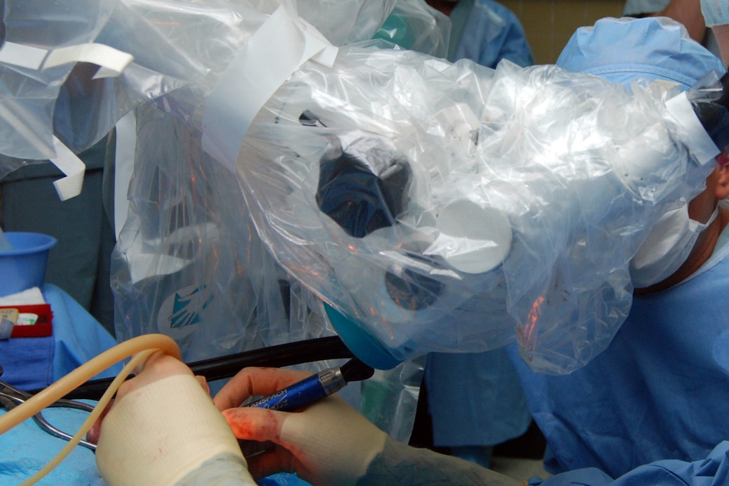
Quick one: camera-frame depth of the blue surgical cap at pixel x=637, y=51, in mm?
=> 1096 millimeters.
